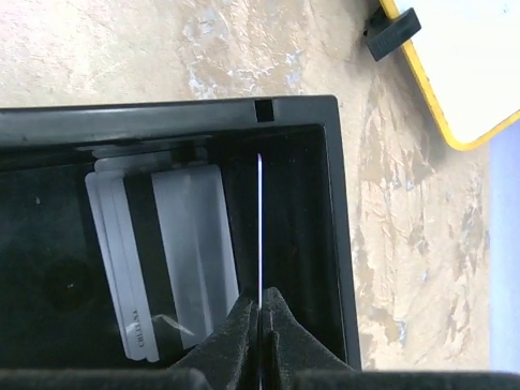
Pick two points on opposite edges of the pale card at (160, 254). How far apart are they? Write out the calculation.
Real span ~ 6.1 cm
Opposite edges: (104, 265), (231, 242)
Span in pixels = sqrt((231 - 104)**2 + (265 - 242)**2) = 129 px
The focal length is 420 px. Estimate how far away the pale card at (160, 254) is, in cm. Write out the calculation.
Distance = focal length * real span / span in pixels = 420 * 6.1 / 129 = 19.9 cm
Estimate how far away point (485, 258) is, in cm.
39.2
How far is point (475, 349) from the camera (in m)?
0.40
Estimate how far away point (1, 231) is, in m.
0.16
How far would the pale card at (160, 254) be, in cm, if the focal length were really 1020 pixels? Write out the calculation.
Distance = focal length * real span / span in pixels = 1020 * 6.1 / 129 = 48.2 cm
